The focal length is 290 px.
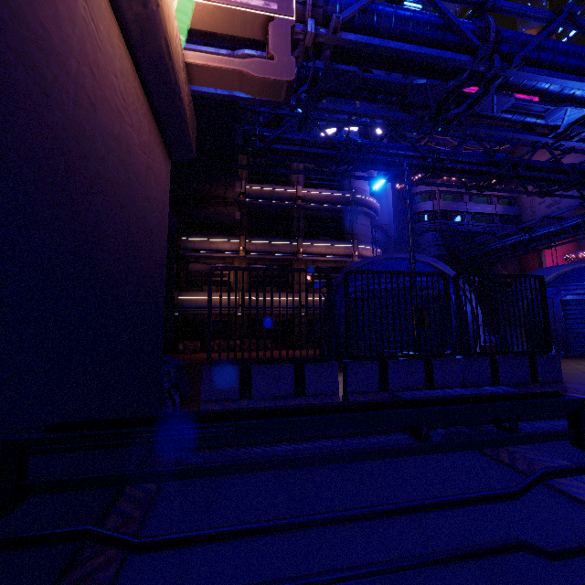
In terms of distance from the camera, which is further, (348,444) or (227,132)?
(227,132)

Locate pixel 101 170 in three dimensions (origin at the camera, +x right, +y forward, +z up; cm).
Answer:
(-171, 262, 109)

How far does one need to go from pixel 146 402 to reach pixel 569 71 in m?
13.8

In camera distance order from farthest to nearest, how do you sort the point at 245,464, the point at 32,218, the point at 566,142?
the point at 566,142, the point at 32,218, the point at 245,464

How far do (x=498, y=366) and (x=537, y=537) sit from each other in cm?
451

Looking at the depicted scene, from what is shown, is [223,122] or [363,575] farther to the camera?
[223,122]

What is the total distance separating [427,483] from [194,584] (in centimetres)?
256

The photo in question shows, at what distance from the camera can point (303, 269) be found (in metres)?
5.77

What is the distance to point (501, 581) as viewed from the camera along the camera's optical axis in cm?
202

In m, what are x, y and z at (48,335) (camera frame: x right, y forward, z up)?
(-1.59, 1.91, -0.28)

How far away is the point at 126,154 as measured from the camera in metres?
3.20

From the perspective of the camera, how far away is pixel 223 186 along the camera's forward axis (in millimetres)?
17344

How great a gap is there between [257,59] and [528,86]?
29.6ft

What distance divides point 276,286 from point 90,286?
23.0 meters

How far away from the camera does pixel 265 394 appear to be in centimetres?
527

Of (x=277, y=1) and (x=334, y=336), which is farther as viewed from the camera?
(x=334, y=336)

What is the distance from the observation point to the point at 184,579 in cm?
207

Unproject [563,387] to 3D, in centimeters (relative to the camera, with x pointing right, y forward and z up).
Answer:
(594, 641, -207)

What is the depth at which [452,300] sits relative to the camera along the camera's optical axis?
11.9m

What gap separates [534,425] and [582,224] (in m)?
24.3

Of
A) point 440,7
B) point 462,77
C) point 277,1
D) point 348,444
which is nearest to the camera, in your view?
point 348,444

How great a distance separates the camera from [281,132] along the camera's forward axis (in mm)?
14797

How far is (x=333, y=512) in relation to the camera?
123 cm
